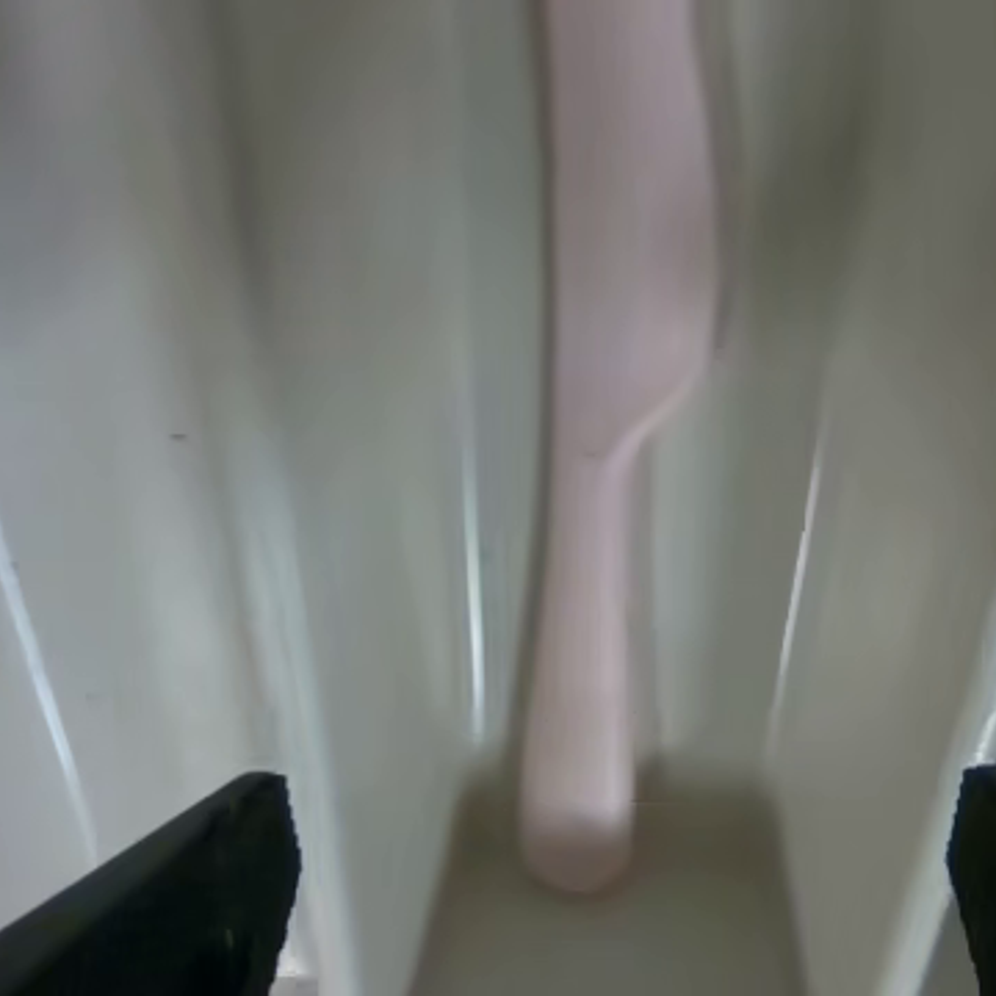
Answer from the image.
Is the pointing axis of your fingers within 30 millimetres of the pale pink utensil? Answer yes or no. no
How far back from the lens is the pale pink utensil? 125 millimetres
